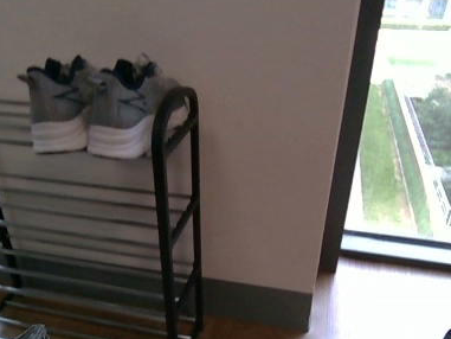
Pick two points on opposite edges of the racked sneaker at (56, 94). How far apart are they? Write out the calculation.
Actual size ≈ 13.8 cm
Edges: (55, 60), (59, 150)
Size in pixels = √((59 − 55)² + (150 − 60)²) = 90 px
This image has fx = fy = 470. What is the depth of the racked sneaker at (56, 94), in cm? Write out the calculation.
Distance from the camera = focal length × actual size ÷ size in pixels = 470 × 13.8 ÷ 90 = 72.1 cm
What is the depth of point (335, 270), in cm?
125.8
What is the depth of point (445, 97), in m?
1.076
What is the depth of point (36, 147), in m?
0.716
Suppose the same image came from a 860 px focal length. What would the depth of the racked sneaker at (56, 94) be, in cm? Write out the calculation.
Distance from the camera = focal length × actual size ÷ size in pixels = 860 × 13.8 ÷ 90 = 131.9 cm
